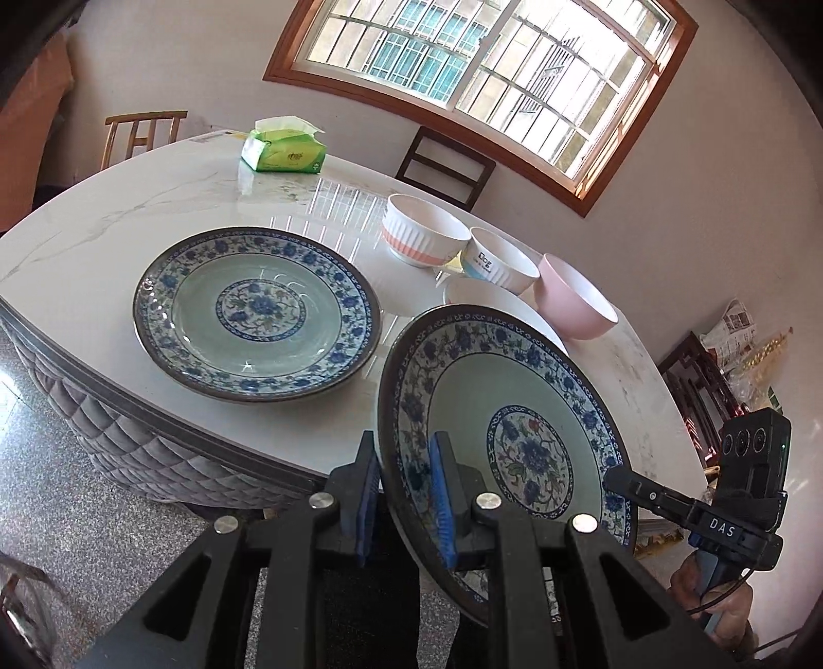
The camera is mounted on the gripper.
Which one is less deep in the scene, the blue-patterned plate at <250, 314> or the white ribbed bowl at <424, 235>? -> The blue-patterned plate is nearer.
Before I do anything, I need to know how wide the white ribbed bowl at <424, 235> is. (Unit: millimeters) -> About 96 millimeters across.
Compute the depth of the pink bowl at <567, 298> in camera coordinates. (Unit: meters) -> Somewhere near 0.367 meters.
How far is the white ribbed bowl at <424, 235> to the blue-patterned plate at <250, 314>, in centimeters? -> Around 20.9 centimeters, point to point.
